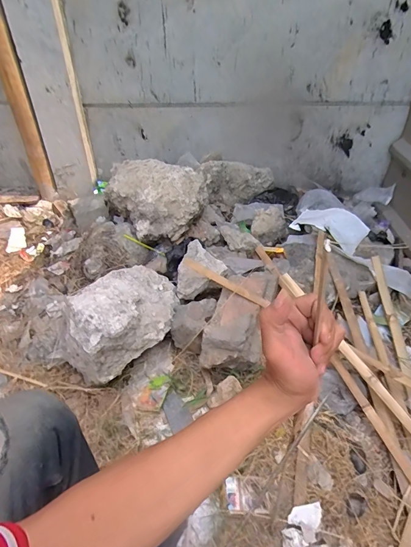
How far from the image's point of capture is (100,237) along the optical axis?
1.213 m

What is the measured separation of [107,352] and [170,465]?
0.580 m

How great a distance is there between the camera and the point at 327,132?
143.3cm

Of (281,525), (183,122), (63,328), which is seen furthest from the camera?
(183,122)

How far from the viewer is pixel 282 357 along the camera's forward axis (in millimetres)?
314

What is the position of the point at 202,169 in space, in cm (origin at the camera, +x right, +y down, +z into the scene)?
(-1.4, -44.2, 147.1)

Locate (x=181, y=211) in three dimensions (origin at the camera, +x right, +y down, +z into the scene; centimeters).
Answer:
(-8.3, -21.5, 118.8)

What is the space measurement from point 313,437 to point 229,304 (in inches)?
15.19

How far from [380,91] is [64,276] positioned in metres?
1.367

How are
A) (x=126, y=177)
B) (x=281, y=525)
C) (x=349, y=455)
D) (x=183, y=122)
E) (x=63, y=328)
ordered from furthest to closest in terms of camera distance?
(x=183, y=122) → (x=126, y=177) → (x=63, y=328) → (x=349, y=455) → (x=281, y=525)

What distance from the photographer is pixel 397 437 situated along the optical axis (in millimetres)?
820

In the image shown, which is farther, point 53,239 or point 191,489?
point 53,239

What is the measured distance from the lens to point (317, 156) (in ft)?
4.913

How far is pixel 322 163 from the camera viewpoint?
1.517 metres

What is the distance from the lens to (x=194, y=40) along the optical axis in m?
1.242

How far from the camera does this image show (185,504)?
1.031 feet

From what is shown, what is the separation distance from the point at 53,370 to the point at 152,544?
0.771 m

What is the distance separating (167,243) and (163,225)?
75 millimetres

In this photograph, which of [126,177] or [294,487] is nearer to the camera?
[294,487]

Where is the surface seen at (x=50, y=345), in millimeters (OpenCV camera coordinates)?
(-439, 205, 979)

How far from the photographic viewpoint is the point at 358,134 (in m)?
1.433

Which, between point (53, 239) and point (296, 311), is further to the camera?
point (53, 239)

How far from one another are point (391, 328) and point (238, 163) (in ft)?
2.912
